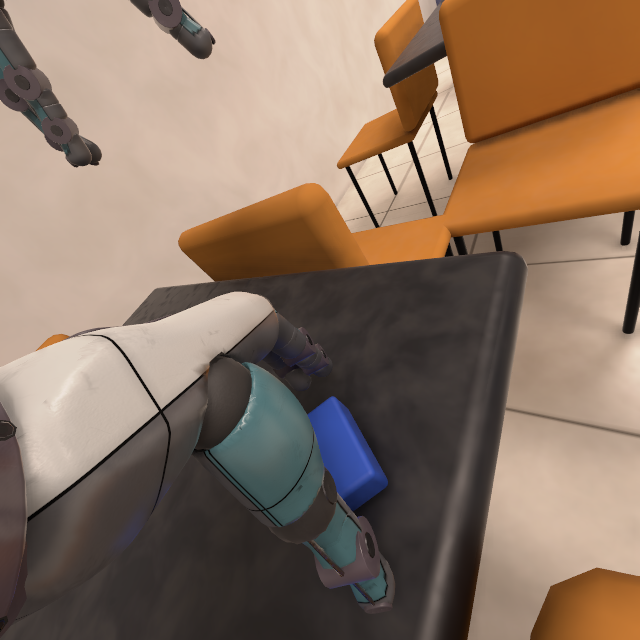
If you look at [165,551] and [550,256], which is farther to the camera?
[550,256]

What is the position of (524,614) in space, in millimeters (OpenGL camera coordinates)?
(430, -619, -617)

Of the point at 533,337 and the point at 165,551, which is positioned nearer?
the point at 165,551

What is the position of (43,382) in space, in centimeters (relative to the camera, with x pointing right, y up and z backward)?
(-5.7, -1.3, -6.0)

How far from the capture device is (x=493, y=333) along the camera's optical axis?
225 mm

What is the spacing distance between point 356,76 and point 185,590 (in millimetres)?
3325

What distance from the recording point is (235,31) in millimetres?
1691

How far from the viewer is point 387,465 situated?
0.205 m

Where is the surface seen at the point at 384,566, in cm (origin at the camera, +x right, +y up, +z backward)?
(3.1, -11.8, -14.0)

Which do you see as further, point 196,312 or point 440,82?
point 440,82

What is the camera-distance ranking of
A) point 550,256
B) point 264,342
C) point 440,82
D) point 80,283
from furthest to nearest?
point 440,82
point 80,283
point 550,256
point 264,342

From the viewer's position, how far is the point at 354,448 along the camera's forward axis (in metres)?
0.195

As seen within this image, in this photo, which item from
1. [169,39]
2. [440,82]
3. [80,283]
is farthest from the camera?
[440,82]

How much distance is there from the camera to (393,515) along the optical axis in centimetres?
18.4

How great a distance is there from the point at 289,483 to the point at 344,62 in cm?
320.4

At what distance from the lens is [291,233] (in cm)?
44.7

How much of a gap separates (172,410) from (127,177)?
1.639 m

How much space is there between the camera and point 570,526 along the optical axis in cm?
65.9

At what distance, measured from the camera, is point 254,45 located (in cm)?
178.7

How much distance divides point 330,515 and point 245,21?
8.184 ft

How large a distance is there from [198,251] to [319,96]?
223.3 cm

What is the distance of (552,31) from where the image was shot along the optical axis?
0.683m

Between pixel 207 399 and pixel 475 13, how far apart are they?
1.072 m
